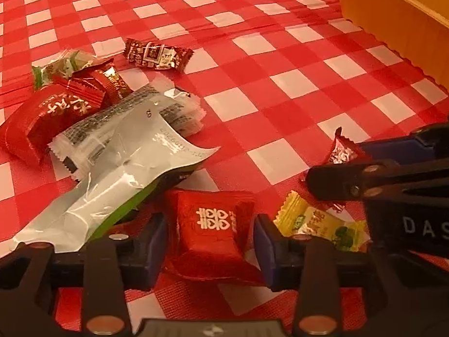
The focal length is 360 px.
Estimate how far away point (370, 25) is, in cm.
31.3
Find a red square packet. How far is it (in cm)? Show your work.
Position in the image: (213, 233)
Edges: (214, 191), (214, 281)
Size in the image = 281 − 191 = 90 px
Actual size ≈ 3.8 cm
Depth = focal length × actual size ÷ size in the image = 360 × 3.8 ÷ 90 = 15.2 cm
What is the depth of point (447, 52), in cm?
24.0
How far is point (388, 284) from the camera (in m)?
0.07
